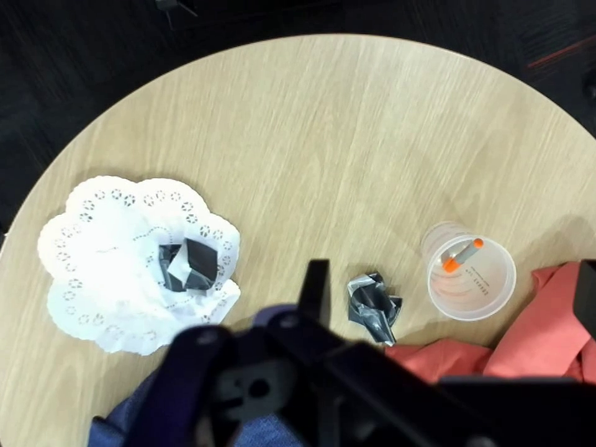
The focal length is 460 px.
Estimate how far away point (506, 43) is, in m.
1.241
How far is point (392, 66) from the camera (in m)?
0.511
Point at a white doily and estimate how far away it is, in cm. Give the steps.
Location: (108, 260)
Endpoints: (43, 266), (236, 266)
Size in pixels = 236 - 43 = 193 px
Physical size ≈ 22.3 cm
Depth = focal length · physical size / size in pixels = 460 · 22.3 / 193 = 53.2 cm
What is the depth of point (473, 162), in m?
0.548
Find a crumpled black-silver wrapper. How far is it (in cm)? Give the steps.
Location: (373, 305)
Endpoints: (348, 309), (400, 307)
Size in pixels = √((400 - 348)² + (309 - 307)²) = 52 px
Physical size ≈ 6.4 cm
Depth = focal length · physical size / size in pixels = 460 · 6.4 / 52 = 56.6 cm
